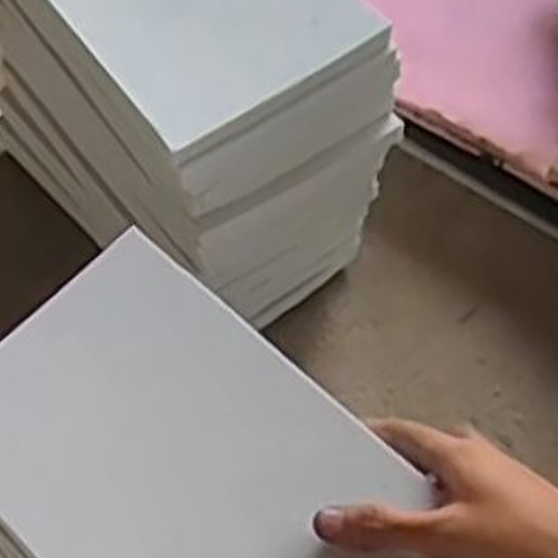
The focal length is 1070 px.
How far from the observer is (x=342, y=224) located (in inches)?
27.59

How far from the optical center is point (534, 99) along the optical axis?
2.553 ft

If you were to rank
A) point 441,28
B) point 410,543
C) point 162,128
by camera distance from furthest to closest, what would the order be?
point 441,28 > point 162,128 > point 410,543

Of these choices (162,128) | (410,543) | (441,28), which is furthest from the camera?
(441,28)

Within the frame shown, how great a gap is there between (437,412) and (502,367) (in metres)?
0.052

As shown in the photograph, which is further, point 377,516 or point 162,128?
point 162,128

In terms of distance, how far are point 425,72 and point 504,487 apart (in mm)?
451

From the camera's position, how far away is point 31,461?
1.521 ft

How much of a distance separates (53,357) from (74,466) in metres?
0.053

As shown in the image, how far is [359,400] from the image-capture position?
0.709m

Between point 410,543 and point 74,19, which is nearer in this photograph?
point 410,543

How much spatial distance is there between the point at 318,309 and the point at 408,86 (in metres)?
0.184

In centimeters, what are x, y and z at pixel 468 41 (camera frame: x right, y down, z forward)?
(13.9, -17.5, 81.1)

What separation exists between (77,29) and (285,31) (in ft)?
0.384

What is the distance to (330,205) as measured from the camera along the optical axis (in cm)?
67.2

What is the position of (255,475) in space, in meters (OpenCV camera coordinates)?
(-0.010, 0.083, 0.450)

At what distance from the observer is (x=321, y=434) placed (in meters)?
0.458

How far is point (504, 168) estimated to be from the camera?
0.768 meters

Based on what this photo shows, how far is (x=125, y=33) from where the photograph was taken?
0.585 metres

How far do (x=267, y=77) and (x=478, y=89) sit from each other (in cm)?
27.3

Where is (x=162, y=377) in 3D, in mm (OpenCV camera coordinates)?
(-52, 45, 478)

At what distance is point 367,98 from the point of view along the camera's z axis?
599 millimetres
